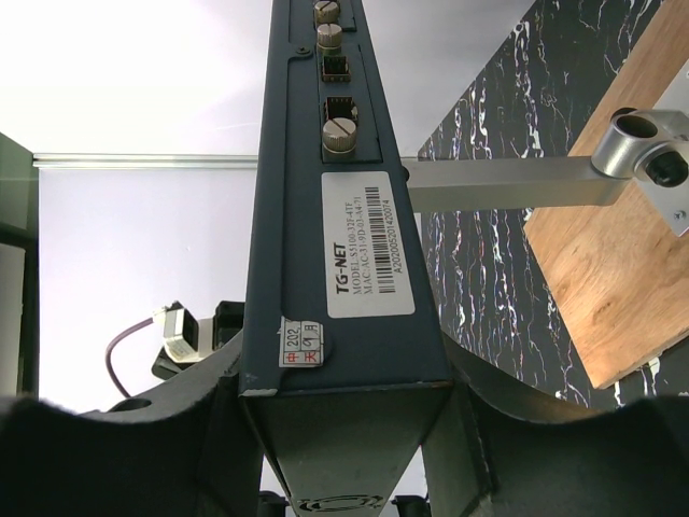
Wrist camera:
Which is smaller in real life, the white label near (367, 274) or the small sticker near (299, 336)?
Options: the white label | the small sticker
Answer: the small sticker
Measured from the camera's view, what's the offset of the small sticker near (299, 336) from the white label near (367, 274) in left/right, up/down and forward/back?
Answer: 1.5 cm to the left; 1.3 cm down; 1.2 cm back
